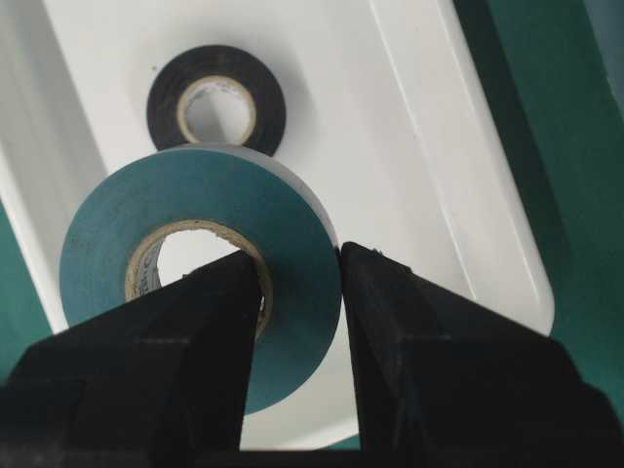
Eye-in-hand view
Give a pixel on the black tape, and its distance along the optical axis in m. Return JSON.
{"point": [215, 108], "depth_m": 0.324}
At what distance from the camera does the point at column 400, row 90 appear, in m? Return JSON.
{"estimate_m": 0.333}
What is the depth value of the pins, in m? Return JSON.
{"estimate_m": null}
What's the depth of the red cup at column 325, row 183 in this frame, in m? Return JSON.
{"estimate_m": null}
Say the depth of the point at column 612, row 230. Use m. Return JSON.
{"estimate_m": 0.346}
